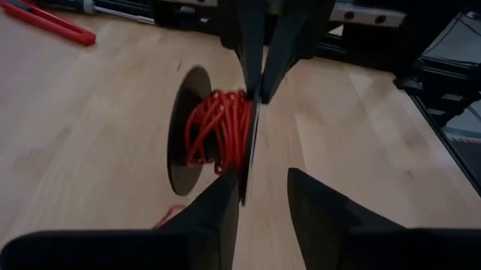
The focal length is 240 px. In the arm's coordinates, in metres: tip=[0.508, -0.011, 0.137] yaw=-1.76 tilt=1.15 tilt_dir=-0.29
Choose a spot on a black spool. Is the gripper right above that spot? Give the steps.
Black spool: at (181, 124)
Going straight down, the gripper lands at: (221, 267)
Offset right in the image ≈ -0.041 m
Offset up in the image ≈ 0.028 m
Image right, in the arm's axes = (cos(yaw), sin(yaw)) = (cos(-1.76), sin(-1.76)) = (-0.188, -0.982)
Image up, in the arm's axes = (-sin(yaw), cos(yaw)) = (0.982, -0.188)
Move = offset right × image right + offset up × image up = -0.041 × (-0.188, -0.982) + 0.028 × (0.982, -0.188) = (0.035, 0.035) m
Target = tip + move = (0.508, -0.011) + (0.035, 0.035) = (0.543, 0.024) m
Length of the move = √(0.035² + 0.035²) = 0.049 m
Lined up (within 0.02 m)? 0.049 ≥ 0.02, so no
